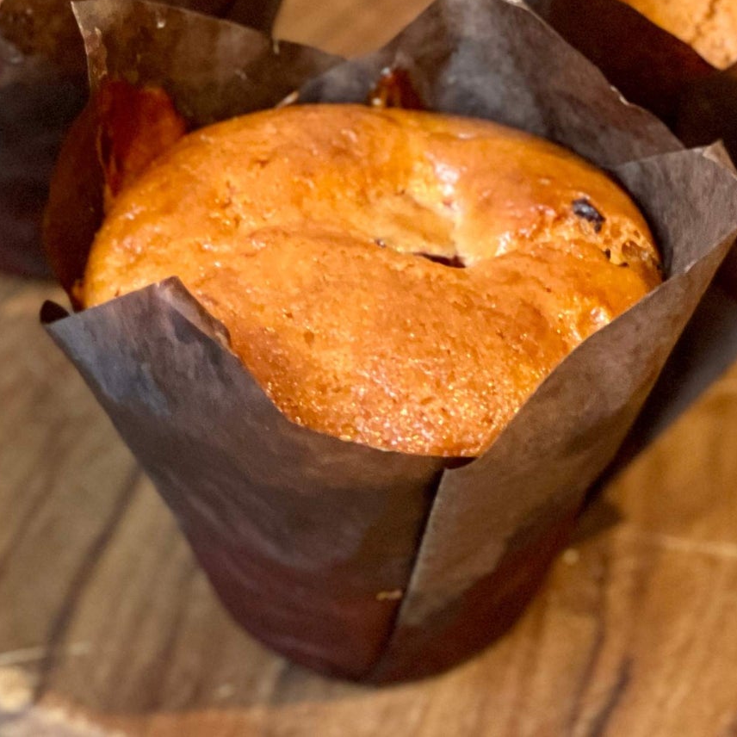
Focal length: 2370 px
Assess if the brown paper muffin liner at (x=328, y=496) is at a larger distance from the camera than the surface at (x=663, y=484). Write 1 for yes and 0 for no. 0
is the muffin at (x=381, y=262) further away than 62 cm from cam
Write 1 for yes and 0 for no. 0
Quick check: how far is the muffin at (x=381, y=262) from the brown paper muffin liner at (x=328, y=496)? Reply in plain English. The muffin at (x=381, y=262) and the brown paper muffin liner at (x=328, y=496) are 3.6 cm apart.
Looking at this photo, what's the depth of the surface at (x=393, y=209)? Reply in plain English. The camera is separated from the surface at (x=393, y=209) by 33.9 cm.
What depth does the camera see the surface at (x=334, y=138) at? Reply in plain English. The distance between the lens and the surface at (x=334, y=138) is 34.5 cm.
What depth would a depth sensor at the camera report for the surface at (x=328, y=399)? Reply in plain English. The estimated depth of the surface at (x=328, y=399) from the camera is 31.2 cm.
